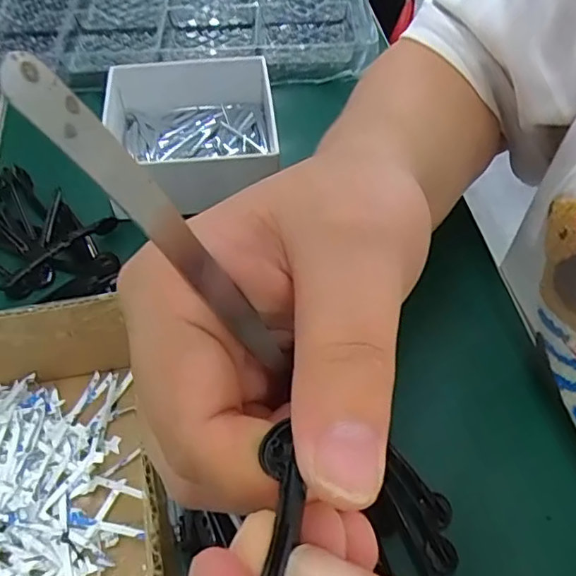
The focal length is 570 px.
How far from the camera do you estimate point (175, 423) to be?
113 mm

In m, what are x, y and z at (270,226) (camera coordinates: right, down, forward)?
(-0.004, -0.014, 0.130)

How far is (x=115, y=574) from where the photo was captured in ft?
0.764

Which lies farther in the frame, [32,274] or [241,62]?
[241,62]

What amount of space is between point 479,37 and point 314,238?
20.4 centimetres

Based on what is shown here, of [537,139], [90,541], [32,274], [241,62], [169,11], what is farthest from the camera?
[169,11]

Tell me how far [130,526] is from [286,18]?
0.375m

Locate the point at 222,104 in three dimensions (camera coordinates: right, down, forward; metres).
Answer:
(-0.046, -0.128, 0.397)

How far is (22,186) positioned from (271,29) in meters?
0.215

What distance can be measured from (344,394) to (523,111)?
0.730ft

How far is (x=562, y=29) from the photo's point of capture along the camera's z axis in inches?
9.44

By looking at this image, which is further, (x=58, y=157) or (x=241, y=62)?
(x=58, y=157)

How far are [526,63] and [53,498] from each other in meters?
0.283

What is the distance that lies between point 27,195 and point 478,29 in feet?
0.912

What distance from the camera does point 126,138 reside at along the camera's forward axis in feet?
1.275

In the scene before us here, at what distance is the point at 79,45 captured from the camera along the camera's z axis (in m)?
0.427

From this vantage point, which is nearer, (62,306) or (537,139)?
(62,306)

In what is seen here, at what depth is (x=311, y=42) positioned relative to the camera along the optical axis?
42.1 centimetres

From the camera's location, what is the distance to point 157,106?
15.54 inches

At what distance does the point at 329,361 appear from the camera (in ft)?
0.342

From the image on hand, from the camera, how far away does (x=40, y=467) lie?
0.247 m

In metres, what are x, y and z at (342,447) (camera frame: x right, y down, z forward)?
(0.009, 0.028, 0.100)

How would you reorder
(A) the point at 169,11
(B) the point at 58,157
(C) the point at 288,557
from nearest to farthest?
1. (C) the point at 288,557
2. (A) the point at 169,11
3. (B) the point at 58,157
